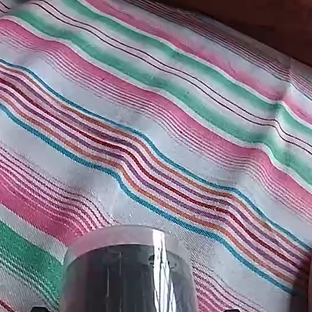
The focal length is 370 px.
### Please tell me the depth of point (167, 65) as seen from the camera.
244 mm

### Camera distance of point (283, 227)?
176 mm

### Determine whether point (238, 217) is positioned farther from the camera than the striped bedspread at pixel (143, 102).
no

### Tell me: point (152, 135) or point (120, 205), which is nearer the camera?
point (120, 205)

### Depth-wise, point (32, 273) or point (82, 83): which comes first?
point (32, 273)

